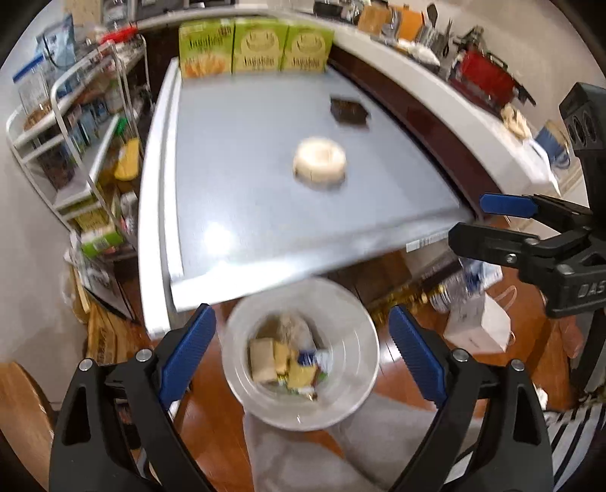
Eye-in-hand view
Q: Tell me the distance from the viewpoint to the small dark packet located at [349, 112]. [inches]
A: 11.8 inches
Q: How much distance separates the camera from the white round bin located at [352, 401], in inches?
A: 13.3 inches
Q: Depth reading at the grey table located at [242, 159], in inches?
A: 9.3 inches
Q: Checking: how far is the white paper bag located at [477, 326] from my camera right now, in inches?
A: 28.9 inches
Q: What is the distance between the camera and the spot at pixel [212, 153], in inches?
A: 9.2 inches
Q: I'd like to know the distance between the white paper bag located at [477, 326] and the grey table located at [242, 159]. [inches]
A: 41.3 inches
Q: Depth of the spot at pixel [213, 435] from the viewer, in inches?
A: 23.3 inches
